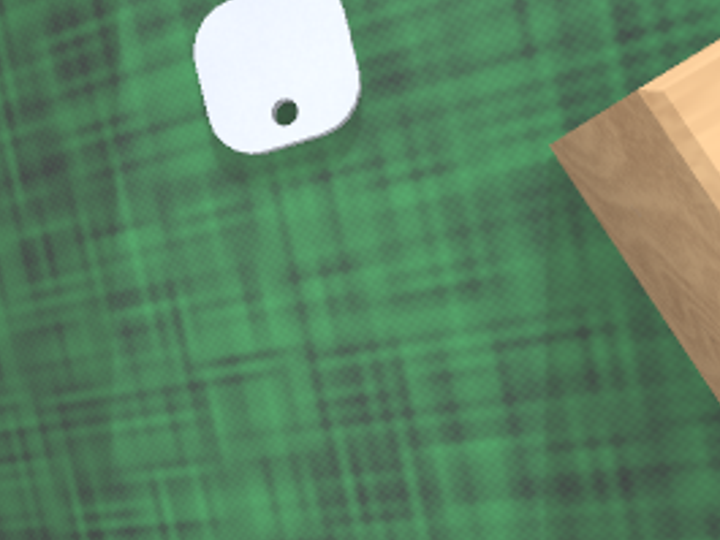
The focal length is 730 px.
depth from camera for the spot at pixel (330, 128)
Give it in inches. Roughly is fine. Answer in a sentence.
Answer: It's 4 in away.
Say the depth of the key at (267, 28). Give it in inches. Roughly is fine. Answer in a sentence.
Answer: It's about 4 in away.
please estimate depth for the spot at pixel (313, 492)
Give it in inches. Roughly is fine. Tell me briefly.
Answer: Depth: 5 in.
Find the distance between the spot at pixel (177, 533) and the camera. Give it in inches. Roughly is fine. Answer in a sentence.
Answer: The camera is 5 in from the spot at pixel (177, 533).
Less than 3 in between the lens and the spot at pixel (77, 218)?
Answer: no
